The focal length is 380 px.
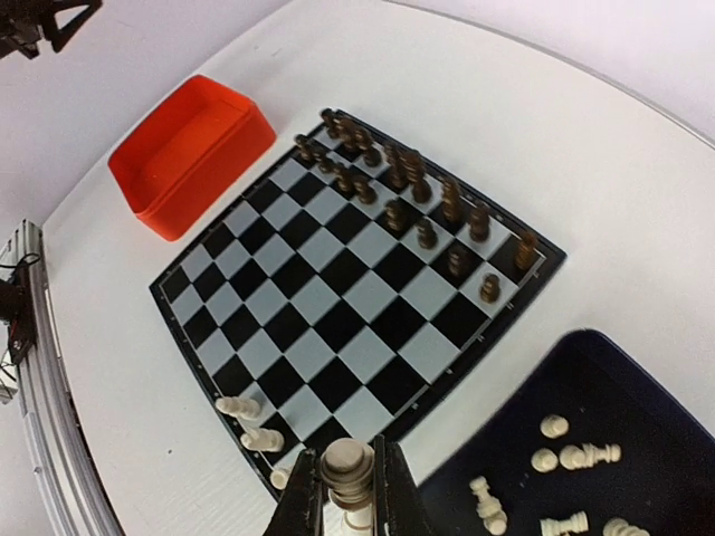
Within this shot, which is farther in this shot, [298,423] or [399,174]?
[399,174]

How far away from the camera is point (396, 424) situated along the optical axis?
0.808 feet

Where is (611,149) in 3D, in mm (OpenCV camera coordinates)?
(250, -114, 296)

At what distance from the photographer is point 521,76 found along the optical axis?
0.364 m

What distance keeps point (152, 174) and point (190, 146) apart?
69 mm

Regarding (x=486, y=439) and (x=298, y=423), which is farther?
(x=298, y=423)

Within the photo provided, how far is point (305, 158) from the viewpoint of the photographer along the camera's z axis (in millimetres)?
376

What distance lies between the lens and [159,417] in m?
0.321

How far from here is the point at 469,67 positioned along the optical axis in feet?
1.284

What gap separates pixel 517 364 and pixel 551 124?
9.38 inches

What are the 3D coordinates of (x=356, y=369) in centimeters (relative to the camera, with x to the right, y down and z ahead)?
(0.5, 7.3, 27.2)

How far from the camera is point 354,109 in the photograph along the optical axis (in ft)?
1.349

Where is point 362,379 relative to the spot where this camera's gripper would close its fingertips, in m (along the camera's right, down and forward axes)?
(0.010, 0.027, 0.174)

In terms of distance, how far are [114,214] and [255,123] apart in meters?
0.263

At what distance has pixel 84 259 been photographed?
464mm

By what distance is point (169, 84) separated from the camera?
0.603m

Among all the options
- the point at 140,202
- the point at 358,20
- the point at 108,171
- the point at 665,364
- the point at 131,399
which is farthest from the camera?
the point at 108,171

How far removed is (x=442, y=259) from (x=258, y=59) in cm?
46.4

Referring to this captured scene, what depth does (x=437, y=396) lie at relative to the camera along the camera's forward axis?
247mm

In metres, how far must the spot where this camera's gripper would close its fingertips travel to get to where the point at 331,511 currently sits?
0.196

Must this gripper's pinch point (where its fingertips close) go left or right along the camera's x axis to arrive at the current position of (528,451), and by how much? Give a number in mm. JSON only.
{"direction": "right", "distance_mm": 123}

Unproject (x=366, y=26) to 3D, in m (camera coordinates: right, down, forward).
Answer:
(0.026, -0.359, 0.492)

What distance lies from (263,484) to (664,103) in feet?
1.831

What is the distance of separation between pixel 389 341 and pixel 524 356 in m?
0.100

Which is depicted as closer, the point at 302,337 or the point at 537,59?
the point at 302,337

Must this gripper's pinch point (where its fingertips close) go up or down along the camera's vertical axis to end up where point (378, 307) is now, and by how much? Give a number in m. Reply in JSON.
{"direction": "up", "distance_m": 0.023}

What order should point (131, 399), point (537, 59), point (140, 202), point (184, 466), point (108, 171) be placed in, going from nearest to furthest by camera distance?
point (184, 466) < point (131, 399) < point (537, 59) < point (140, 202) < point (108, 171)
